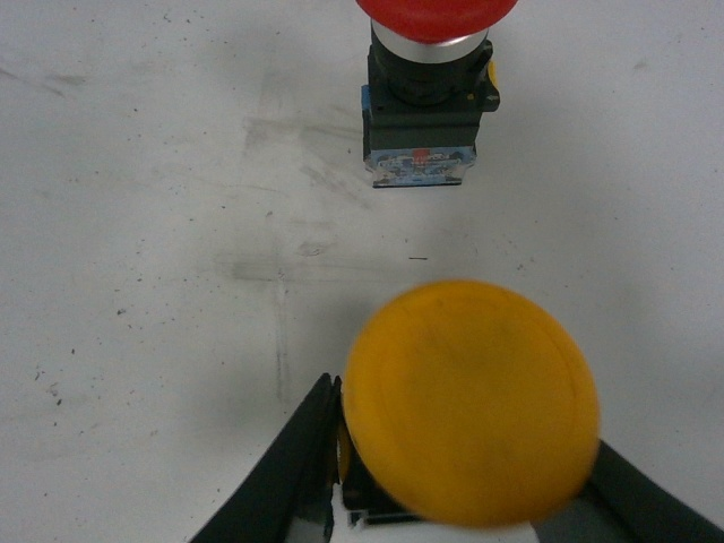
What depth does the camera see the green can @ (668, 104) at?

This image doesn't seem to have a green can in it.

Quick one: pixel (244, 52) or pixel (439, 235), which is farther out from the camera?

Pixel (244, 52).

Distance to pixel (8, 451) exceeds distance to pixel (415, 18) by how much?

Approximately 0.048 m.

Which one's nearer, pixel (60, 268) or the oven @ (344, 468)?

I don't see the oven anywhere in the frame.

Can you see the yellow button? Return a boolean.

True

